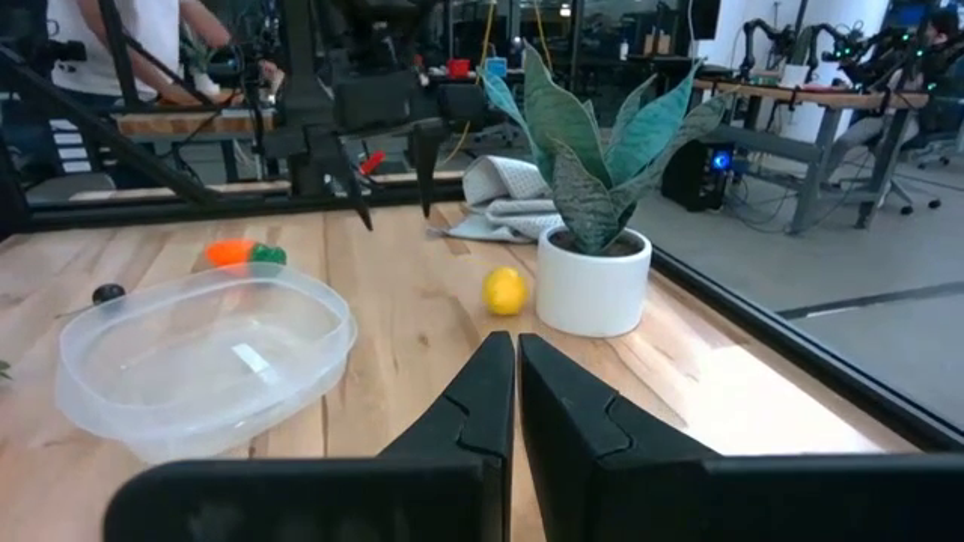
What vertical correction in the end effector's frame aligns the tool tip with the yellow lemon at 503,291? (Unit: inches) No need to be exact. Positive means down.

5

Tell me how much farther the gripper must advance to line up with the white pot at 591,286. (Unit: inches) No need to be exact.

11

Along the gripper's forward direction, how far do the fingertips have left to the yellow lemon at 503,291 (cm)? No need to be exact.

31

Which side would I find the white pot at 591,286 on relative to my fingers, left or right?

right

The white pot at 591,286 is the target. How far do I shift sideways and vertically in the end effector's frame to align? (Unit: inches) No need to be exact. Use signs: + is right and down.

3, 4

